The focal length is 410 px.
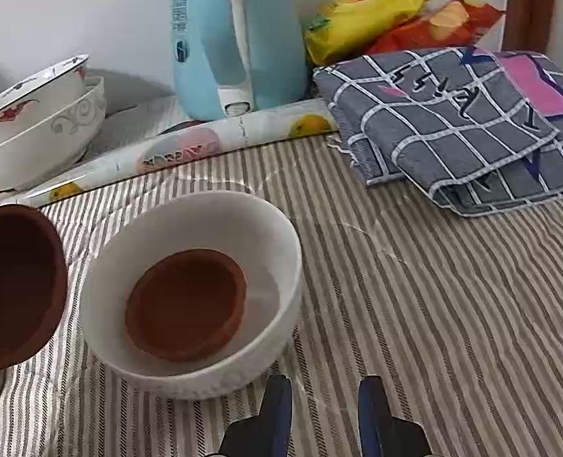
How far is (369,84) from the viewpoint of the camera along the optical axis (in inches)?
12.86

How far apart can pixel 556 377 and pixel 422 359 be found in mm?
84

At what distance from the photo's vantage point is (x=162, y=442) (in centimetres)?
19.4

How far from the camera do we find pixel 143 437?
0.645 feet

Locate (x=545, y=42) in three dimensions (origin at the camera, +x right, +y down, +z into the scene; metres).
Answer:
(0.390, -0.306, 0.483)

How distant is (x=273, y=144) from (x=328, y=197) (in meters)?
0.096

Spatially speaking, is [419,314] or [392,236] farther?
[392,236]

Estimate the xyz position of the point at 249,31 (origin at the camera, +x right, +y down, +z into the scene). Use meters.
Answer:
(-0.034, -0.187, 0.353)

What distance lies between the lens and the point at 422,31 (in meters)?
0.369

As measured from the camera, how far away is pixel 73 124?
0.361 meters

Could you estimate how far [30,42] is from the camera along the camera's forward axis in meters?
0.423

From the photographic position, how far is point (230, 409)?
204mm

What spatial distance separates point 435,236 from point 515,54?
24.7 centimetres

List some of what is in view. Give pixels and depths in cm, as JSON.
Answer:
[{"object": "held brown bowl", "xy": [6, 290], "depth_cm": 15.4}, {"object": "white bowl", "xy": [197, 290], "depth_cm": 22.3}]

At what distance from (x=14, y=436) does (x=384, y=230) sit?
299 mm

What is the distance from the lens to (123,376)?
0.545 ft

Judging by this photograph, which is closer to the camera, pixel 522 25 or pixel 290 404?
pixel 290 404

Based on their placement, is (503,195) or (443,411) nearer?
(443,411)
